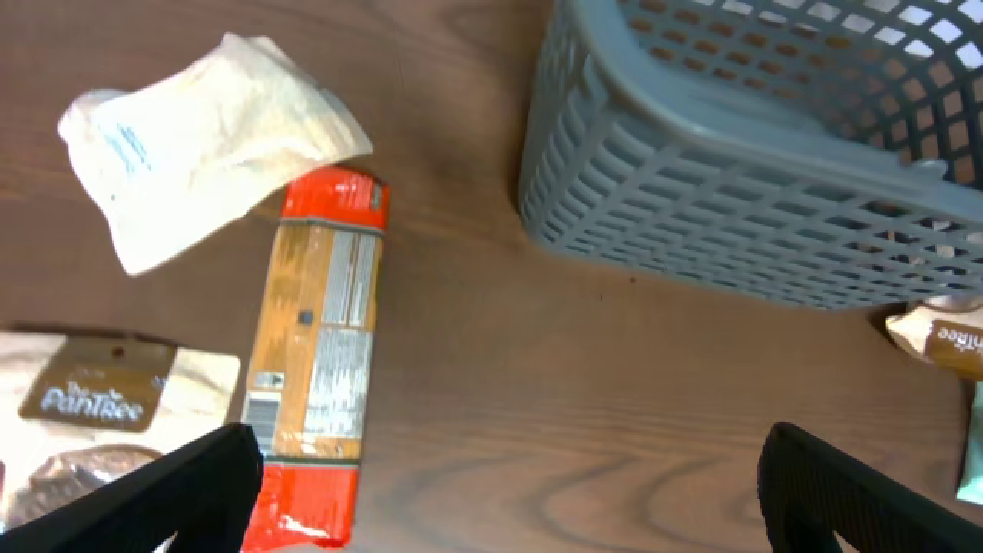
**Question:** How much is the distance from the orange snack pack at <312, 351> to the PanTree pouch at <108, 400> (cm)? Number only.
**Answer:** 13

**Question:** Before I go further, how long is the white pouch at <186, 148> (cm)? Number only.
**Answer:** 19

